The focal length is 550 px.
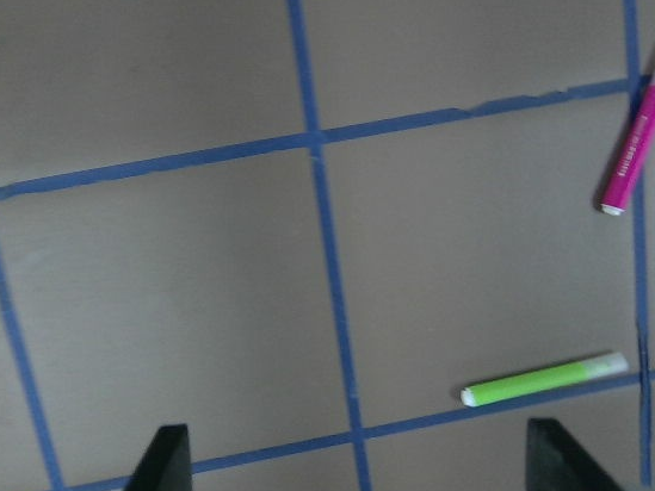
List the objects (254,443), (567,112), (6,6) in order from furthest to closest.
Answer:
(254,443)
(567,112)
(6,6)

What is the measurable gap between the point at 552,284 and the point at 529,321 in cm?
3.4

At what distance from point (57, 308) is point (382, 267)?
0.792 feet

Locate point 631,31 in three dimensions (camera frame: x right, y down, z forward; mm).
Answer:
(220, -155, 403)

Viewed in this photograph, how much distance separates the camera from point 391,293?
1.398 ft

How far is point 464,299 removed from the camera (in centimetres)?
43.3

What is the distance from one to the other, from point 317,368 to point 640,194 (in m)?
0.281

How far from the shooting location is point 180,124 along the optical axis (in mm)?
384

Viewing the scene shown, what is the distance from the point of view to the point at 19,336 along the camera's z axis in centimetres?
40.5

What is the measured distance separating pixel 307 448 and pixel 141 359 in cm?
14.9

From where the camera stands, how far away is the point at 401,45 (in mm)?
388

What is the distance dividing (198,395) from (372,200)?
0.200m

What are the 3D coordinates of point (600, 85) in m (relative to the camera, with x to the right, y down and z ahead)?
(0.200, -0.118, 0.409)

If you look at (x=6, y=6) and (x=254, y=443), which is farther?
(x=254, y=443)

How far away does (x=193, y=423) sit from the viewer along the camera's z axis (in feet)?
1.420

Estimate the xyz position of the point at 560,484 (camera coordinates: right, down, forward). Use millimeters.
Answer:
(52, 54, 127)

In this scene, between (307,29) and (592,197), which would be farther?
(592,197)

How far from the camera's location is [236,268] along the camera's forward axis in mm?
410

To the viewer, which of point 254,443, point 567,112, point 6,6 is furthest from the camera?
point 254,443

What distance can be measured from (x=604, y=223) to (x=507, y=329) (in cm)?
11.0

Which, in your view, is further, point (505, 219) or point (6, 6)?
point (505, 219)

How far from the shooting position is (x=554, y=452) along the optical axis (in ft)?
0.428

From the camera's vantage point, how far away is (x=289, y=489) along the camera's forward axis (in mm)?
453
